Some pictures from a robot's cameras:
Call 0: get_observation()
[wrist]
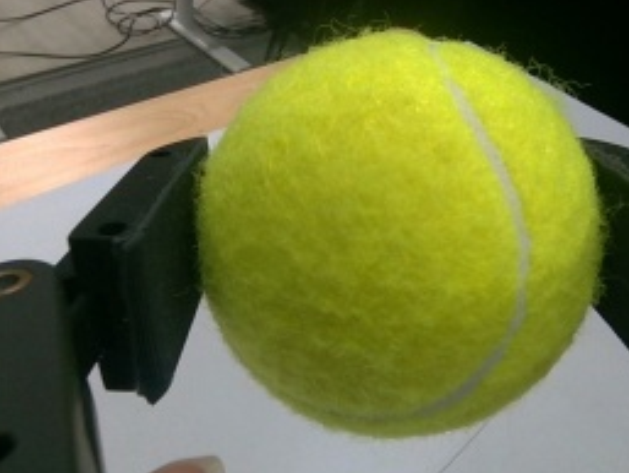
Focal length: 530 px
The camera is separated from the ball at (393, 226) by 73 mm.
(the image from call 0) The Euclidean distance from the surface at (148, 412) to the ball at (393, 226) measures 232 mm.
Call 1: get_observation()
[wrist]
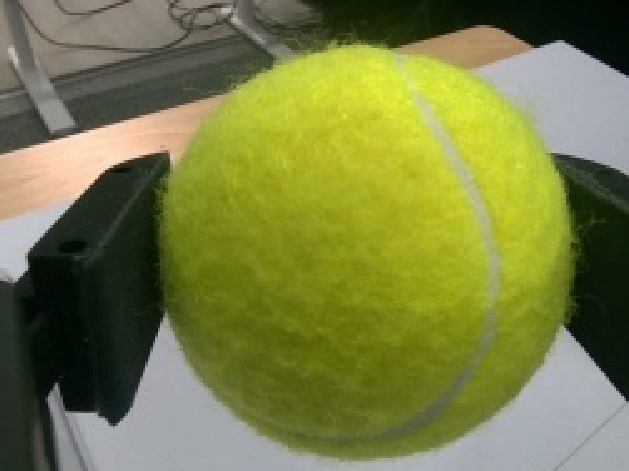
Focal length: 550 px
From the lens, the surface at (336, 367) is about 77 mm away.
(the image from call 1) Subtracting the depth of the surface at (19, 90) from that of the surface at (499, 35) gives -1011 mm.
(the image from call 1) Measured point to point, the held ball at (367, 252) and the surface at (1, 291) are 50 mm apart.
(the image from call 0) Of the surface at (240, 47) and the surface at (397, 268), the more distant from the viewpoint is the surface at (240, 47).
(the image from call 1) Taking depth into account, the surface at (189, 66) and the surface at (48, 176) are 1592 mm apart.
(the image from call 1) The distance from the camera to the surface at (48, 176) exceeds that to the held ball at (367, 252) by 338 mm.
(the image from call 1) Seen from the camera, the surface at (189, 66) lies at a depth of 1890 mm.
